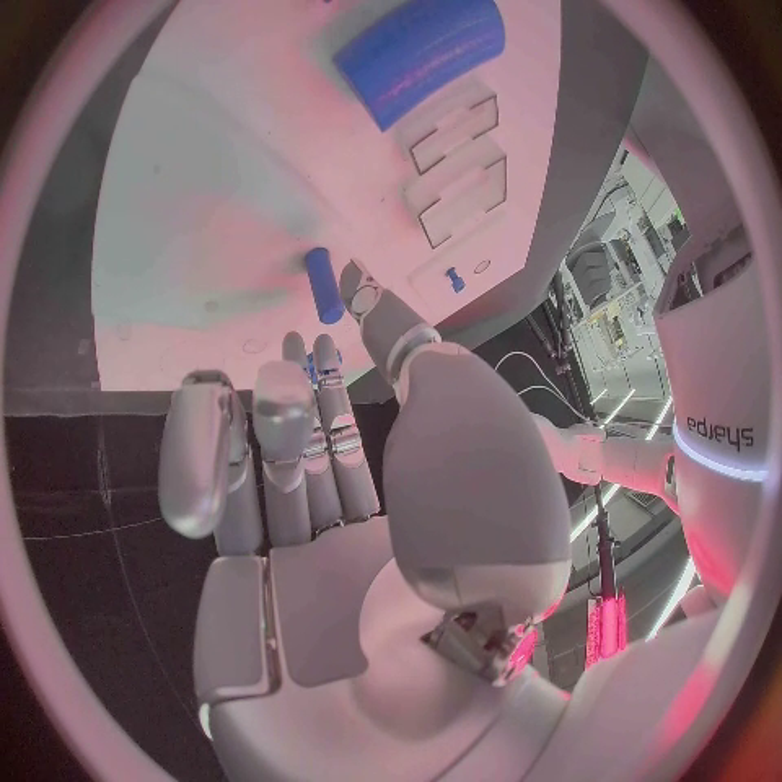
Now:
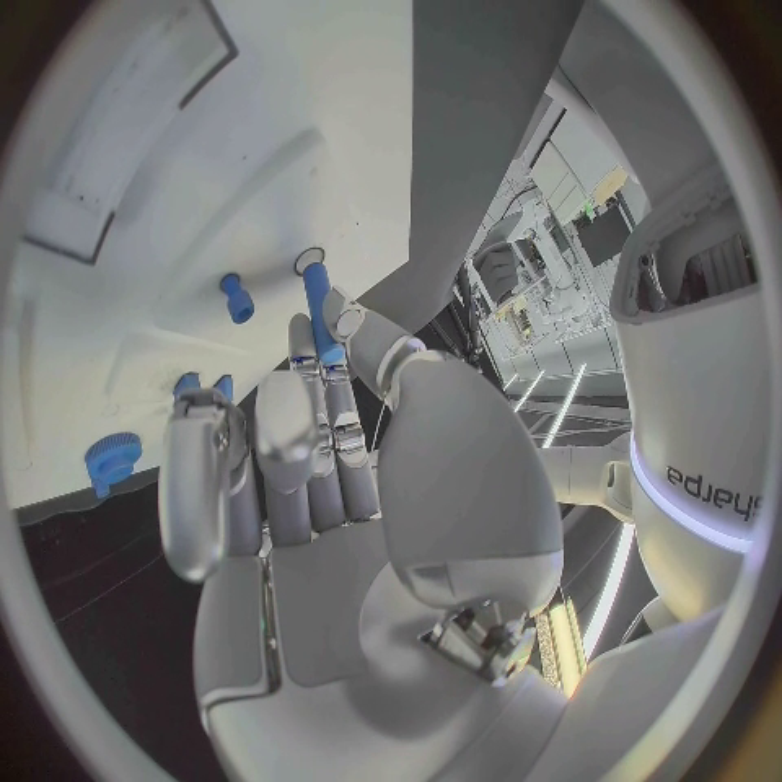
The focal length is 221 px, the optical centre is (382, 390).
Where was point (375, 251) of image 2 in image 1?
[506, 261]
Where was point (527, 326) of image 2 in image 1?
[619, 336]
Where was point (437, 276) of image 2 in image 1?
[539, 277]
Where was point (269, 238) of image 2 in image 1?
[469, 252]
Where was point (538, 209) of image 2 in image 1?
[631, 208]
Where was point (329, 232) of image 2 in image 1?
[491, 251]
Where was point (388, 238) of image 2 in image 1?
[515, 254]
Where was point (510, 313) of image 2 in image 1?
[603, 320]
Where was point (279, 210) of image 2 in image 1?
[477, 241]
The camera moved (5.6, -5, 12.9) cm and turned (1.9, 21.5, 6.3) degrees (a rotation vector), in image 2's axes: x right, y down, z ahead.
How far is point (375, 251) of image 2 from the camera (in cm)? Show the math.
Match in image 1: (506, 261)
Lens distortion: too large to triangulate
Depth by eye ≈ 17.6 cm
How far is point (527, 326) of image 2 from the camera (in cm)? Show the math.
Match in image 1: (619, 336)
Lens distortion: too large to triangulate
Depth by eye ≈ 308.6 cm
